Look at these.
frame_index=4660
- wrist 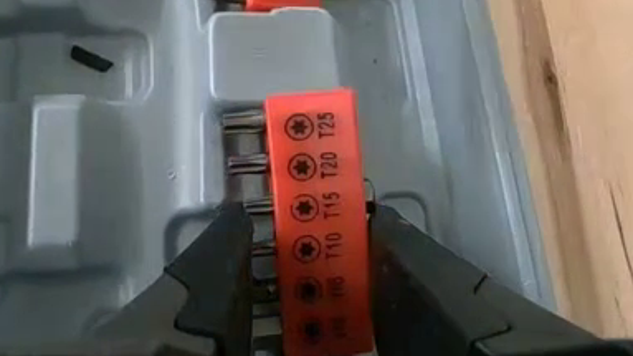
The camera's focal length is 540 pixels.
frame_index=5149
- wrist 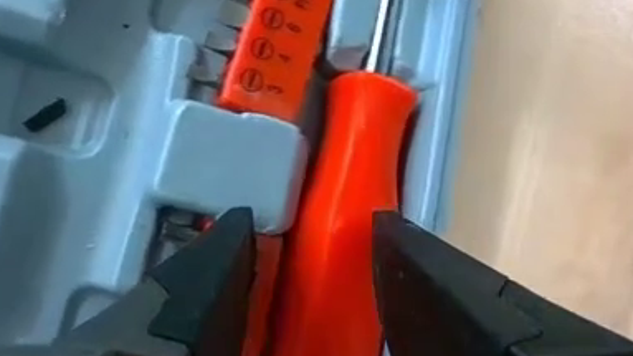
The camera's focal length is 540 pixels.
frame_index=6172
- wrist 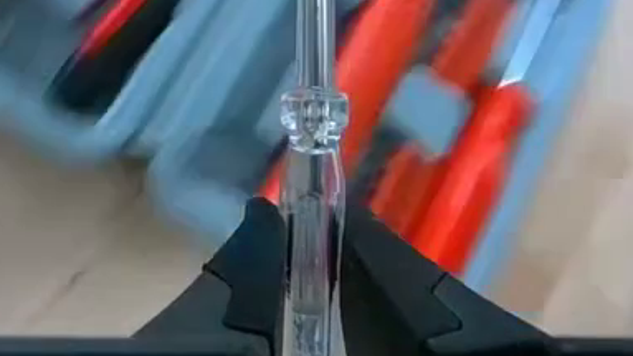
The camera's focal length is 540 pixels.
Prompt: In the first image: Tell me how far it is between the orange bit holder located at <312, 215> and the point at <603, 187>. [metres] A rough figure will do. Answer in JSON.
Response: {"answer_m": 0.09}

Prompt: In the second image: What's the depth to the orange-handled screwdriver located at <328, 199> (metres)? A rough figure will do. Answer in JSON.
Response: {"answer_m": 0.11}

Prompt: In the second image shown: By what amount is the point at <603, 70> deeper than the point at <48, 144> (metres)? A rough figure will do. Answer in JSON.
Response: {"answer_m": 0.08}

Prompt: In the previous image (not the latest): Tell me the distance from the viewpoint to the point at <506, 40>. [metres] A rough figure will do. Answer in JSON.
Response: {"answer_m": 0.16}

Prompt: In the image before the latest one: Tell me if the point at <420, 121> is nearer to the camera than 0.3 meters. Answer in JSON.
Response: {"answer": true}

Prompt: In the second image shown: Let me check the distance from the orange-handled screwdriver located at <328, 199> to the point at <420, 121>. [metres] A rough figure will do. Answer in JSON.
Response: {"answer_m": 0.03}

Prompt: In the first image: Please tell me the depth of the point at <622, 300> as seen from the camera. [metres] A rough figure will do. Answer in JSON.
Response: {"answer_m": 0.14}

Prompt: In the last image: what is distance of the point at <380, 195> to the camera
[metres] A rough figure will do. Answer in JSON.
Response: {"answer_m": 0.18}

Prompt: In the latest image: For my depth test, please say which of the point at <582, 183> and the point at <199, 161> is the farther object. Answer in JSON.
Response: {"answer": "point at <582, 183>"}

